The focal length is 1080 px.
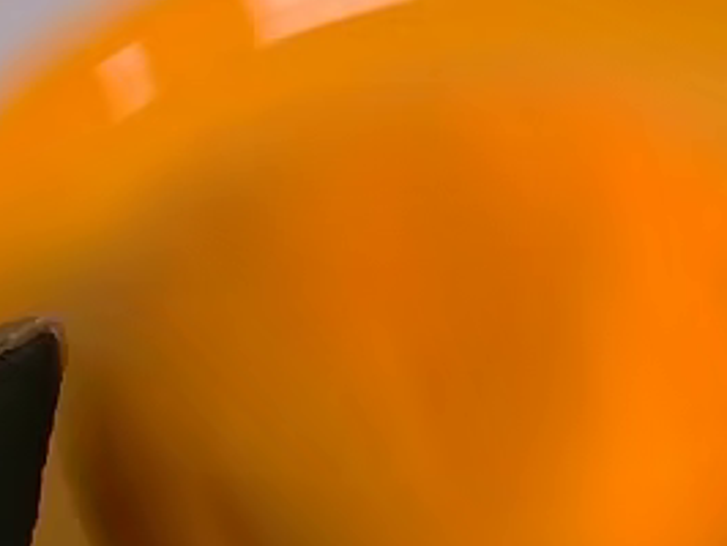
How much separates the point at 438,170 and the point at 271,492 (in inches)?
1.18

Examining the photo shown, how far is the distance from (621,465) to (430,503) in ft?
0.047

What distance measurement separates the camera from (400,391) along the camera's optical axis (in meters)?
0.080

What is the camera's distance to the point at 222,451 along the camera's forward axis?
81mm

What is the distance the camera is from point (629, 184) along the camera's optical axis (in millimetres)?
91

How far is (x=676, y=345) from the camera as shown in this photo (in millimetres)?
84

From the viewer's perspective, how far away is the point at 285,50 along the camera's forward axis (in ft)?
0.648

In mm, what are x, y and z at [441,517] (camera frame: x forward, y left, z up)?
(76, -5, -17)

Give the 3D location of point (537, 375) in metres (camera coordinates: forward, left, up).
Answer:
(0.080, -0.013, -0.008)

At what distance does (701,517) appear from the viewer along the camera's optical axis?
8.0 centimetres

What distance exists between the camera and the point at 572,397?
7.9 cm

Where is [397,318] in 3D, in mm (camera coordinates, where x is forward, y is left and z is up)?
(83, -3, -3)

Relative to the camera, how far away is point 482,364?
3.16 inches

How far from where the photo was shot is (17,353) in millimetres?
86
